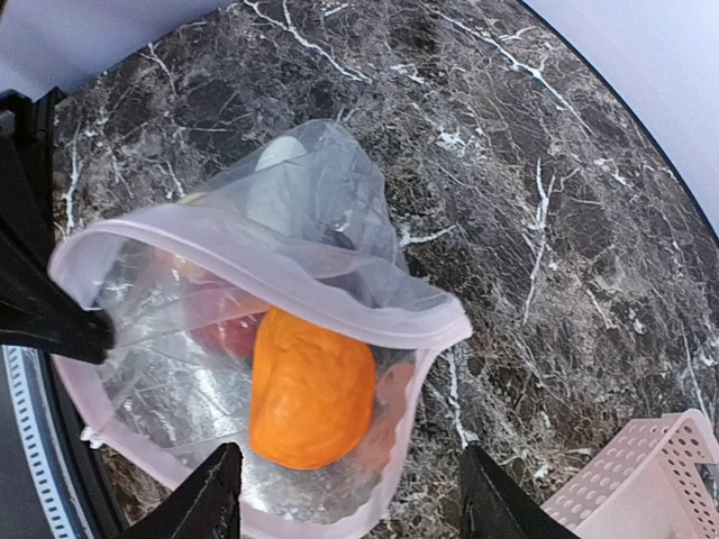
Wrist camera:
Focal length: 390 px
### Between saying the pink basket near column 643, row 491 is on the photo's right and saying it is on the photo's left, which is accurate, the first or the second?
The first

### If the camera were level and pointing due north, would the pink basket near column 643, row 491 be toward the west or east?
East

